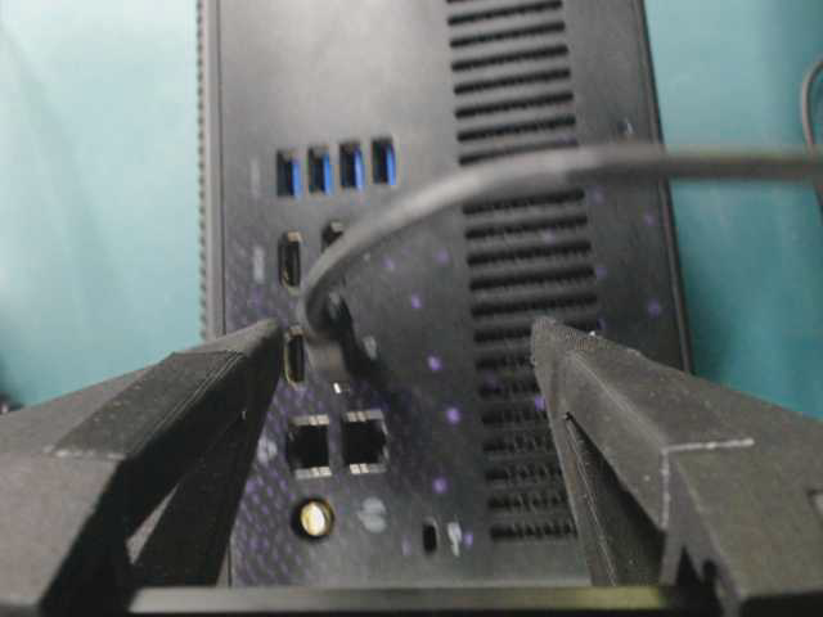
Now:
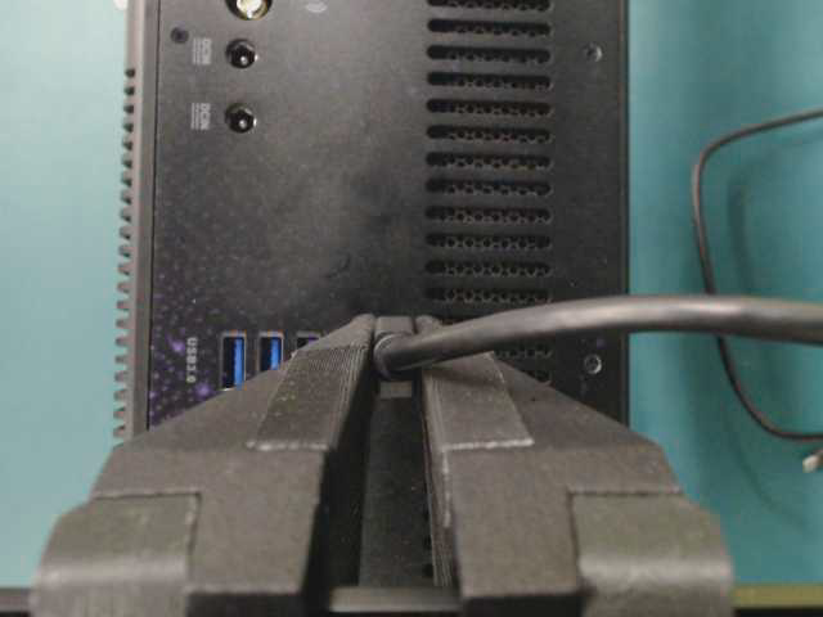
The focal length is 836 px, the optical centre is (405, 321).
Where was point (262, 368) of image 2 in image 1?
[318, 192]
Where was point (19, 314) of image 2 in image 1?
[191, 316]
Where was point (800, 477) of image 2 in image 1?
out of view
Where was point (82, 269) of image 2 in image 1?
hidden
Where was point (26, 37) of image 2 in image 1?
[187, 90]
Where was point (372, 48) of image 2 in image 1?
out of view
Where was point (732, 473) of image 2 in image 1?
out of view
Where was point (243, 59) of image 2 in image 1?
out of view
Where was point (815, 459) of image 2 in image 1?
out of view
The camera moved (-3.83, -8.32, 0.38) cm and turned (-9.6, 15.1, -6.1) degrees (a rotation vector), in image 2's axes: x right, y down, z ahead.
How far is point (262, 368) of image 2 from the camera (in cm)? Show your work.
Match in image 1: (318, 192)
Lens distortion: small
Without the rotation = (318, 192) rotated by (9.6, -15.1, 6.1) degrees = (98, 7)
Shift in y = 7 − 368 = -361 px
Pixels from centre = 7 − 321 = -314 px
Depth = (focal length × move down − pixels from centre × move ahead) ÷ shift = (836 × (-8.32) − (-314) × 0.38) ÷ (-361) = (-6955.52 − (-119.32)) ÷ (-361) = -6836.2 ÷ (-361) = 18.9 cm
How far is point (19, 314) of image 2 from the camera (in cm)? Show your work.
Match in image 1: (191, 316)
Lens distortion: small
Without the rotation = (191, 316) rotated by (9.6, -15.1, 6.1) degrees = (-64, 126)
Shift in y = 126 − 314 = -188 px
Pixels from centre = 126 − 321 = -195 px
Depth = (focal length × move down − pixels from centre × move ahead) ÷ shift = (836 × (-8.32) − (-195) × 0.38) ÷ (-188) = (-6955.52 − (-74.1)) ÷ (-188) = -6881.42 ÷ (-188) = 36.6 cm
